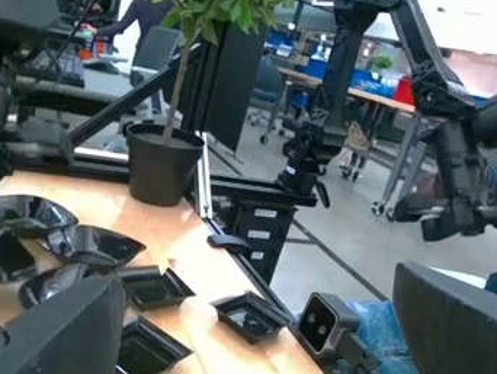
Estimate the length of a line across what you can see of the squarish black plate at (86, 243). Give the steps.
True size ≈ 8.9 cm
Opposite edges: (47, 238), (137, 253)
Size in pixels = √((137 - 47)² + (253 - 238)²) = 91 px
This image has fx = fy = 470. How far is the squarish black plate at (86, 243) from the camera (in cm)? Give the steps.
Depth = focal length · true size / size in pixels = 470 · 8.9 / 91 = 46.0 cm
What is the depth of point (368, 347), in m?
0.426
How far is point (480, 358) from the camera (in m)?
0.077
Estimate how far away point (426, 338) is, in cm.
9.3
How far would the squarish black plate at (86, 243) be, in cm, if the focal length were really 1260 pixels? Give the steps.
Depth = focal length · true size / size in pixels = 1260 · 8.9 / 91 = 123.2 cm
